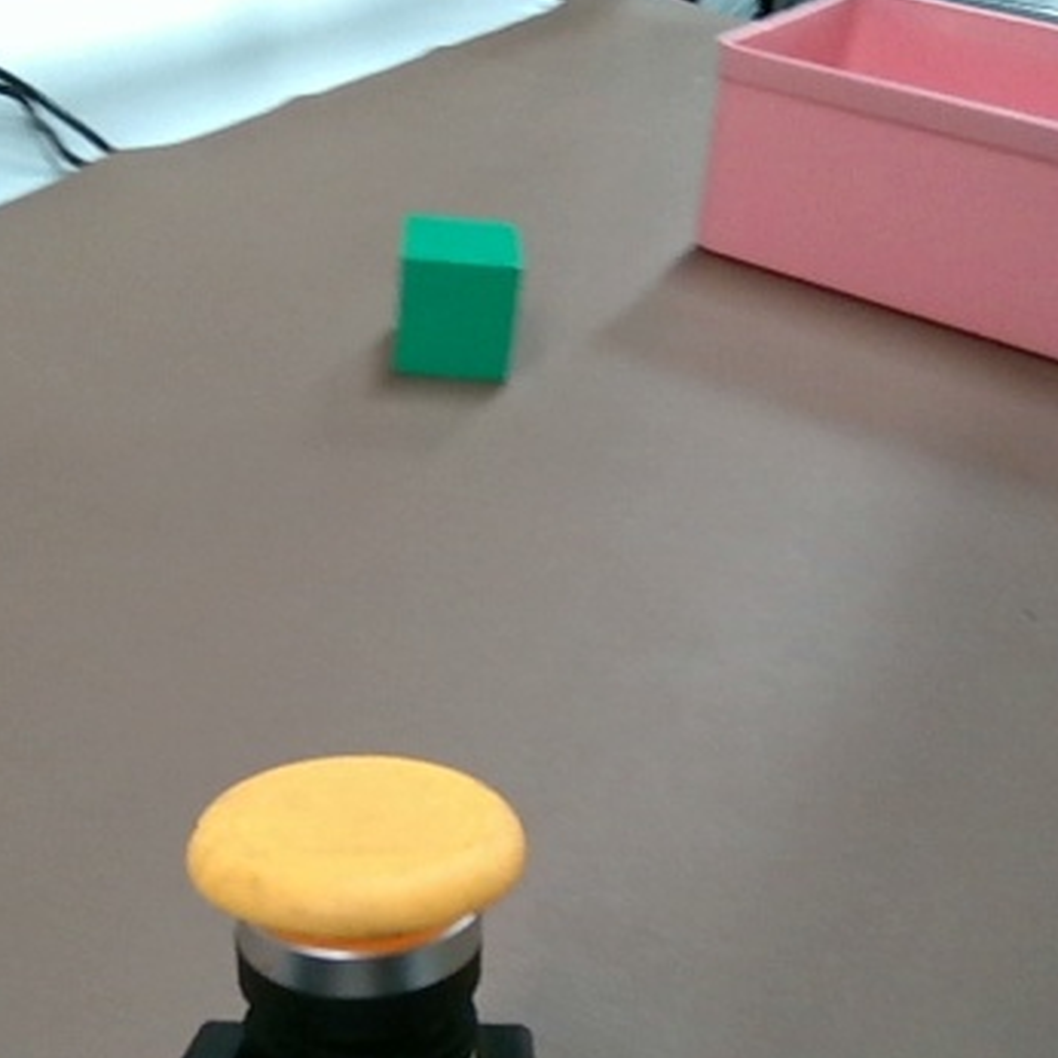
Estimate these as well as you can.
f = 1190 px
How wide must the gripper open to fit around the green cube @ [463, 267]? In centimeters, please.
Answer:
4.6 centimeters.
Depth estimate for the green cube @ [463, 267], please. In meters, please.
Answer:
0.462 meters.
